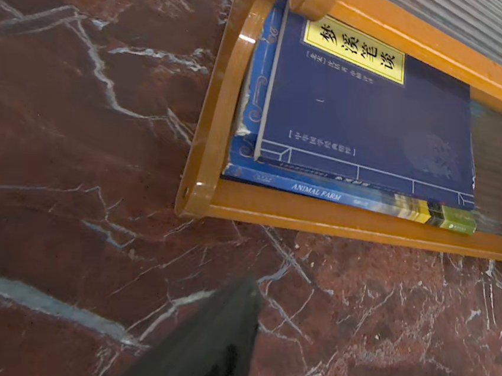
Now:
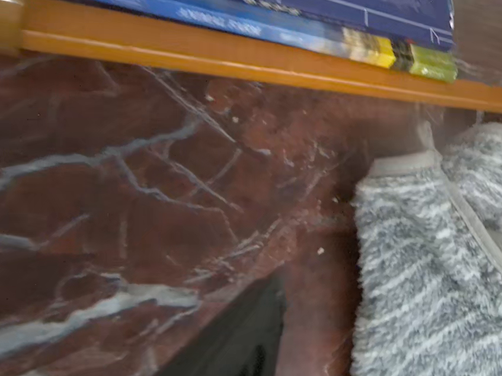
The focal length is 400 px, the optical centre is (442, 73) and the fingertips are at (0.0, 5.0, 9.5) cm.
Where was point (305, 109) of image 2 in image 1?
[359, 255]
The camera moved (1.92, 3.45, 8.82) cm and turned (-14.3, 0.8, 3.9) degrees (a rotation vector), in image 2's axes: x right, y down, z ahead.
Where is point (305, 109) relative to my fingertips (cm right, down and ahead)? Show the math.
In image 1: (359, 255)
Lens distortion: small
With the camera's turn undone = (359, 255) rotated by (14.3, -0.8, -3.9) degrees = (368, 150)
Disparity in x = 368 - 305 = 63 px
Pixels from centre = 368 - 442 = -74 px
Depth = (focal length * move right - pixels from centre * move ahead) / disparity = (400 * 1.92 - (-74) * 8.82) / 63 = (768 - (-652.68)) / 63 = 1420.68 / 63 = 22.6 cm
Right of the camera = (x - centre x) * depth / focal length = (305 - 442) * 22.6 / 400 = -7.7 cm
Down from the camera = (y - centre y) * depth / focal length = (109 - 73) * 22.6 / 400 = 2.0 cm
Offset = (right, down, depth) - fingertips = (-7.7, 2.0, 22.6) - (0.0, 5.0, 9.5) = (-7.7, -3.0, 13.1) cm
Would closing now pinch that exact spot? no
